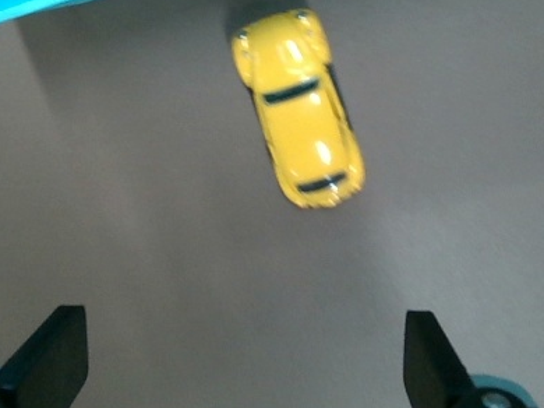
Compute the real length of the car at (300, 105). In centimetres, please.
Around 10.1 cm, longest side.
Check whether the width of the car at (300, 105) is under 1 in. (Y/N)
N
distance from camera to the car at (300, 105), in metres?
It's 0.257 m away.
